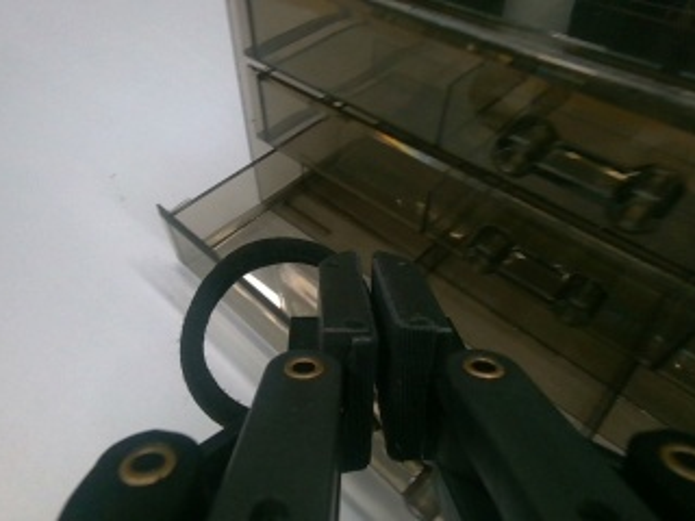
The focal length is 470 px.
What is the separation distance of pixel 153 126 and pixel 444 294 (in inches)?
7.19

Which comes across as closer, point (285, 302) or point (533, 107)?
point (533, 107)

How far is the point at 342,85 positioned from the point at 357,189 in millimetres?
35

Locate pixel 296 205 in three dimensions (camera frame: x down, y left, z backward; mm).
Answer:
(-25, 23, -209)

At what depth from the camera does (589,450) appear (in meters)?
0.052

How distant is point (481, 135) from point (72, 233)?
17.5cm

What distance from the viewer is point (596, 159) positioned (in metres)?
0.099

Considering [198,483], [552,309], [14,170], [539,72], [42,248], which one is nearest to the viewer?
[198,483]

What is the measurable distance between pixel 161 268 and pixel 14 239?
70 mm

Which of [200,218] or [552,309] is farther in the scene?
[200,218]

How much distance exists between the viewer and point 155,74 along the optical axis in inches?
11.38

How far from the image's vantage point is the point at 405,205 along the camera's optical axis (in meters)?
0.148

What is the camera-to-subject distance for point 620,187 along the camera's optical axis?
9.7cm

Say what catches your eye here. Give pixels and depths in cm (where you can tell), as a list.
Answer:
- bottom drawer (222, 213): 18.5 cm
- black loop band (207, 315)

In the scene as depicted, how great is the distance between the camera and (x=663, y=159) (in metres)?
0.093

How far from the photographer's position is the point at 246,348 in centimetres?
16.7

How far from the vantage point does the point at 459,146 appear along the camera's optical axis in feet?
0.403

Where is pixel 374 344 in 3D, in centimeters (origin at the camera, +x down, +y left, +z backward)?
(1.2, -0.4, -7.0)
